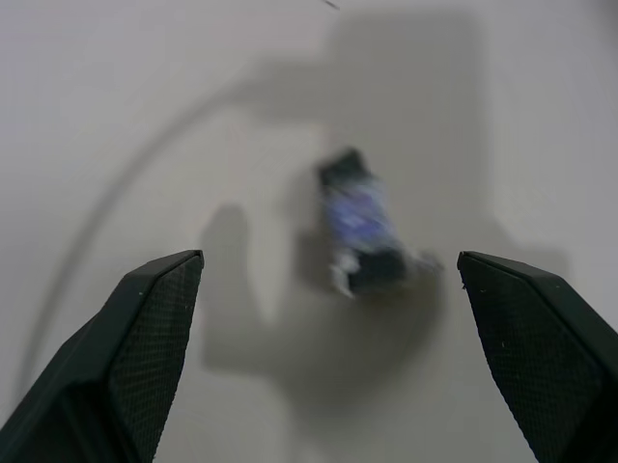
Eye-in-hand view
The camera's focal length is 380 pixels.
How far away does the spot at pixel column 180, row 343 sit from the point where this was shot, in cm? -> 8.6 cm
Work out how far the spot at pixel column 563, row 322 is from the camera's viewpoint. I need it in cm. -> 6.5 cm
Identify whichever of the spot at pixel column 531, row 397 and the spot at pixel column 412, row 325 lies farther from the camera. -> the spot at pixel column 412, row 325
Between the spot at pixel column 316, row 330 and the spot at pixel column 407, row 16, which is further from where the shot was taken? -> the spot at pixel column 407, row 16
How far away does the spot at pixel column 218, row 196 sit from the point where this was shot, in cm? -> 13.3 cm
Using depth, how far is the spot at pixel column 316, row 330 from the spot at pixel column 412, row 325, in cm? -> 2.8 cm
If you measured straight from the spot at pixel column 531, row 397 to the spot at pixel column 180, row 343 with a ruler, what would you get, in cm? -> 7.4 cm
